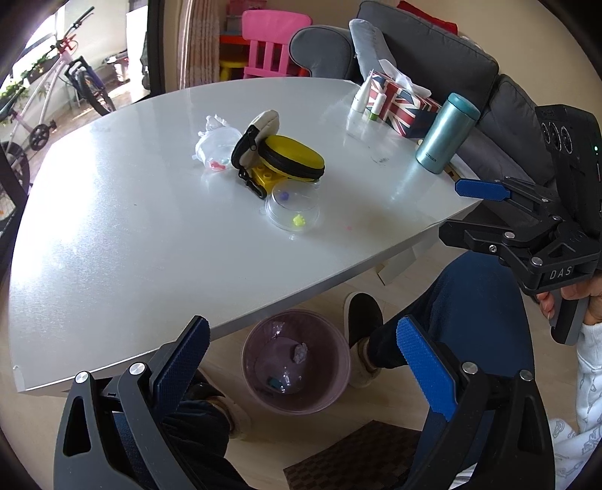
How far away does the point at (x=284, y=250) sit from the point where this was shot? Tell me briefly.
Answer: Looks like 8.9 inches.
Distance from the point at (x=199, y=228) to the point at (x=398, y=252)? Tell me briefly.
Answer: I'd say 9.3 inches.
Farther one, the point at (x=180, y=154) or the point at (x=112, y=336)? Tell me briefly.
Answer: The point at (x=180, y=154).
Could you estimate how far the point at (x=199, y=228) is from the camera? Tell me briefly.
Answer: Maybe 8.6 inches.
Calculate the distance from the point at (x=112, y=336) to the point at (x=284, y=250). Tell me briefly.
Answer: 7.5 inches
Give me the direct distance from the point at (x=256, y=194) to the point at (x=224, y=411). Tell me briefly.
Answer: Roughly 17.7 inches.
Compute the depth of the point at (x=398, y=252) in camera coordinates. Tell me briefly.
Answer: The point at (x=398, y=252) sits about 11.1 inches away.
Compute the depth of the point at (x=256, y=194) in camera coordinates. Tell me briefly.
Answer: Close to 9.9 inches.
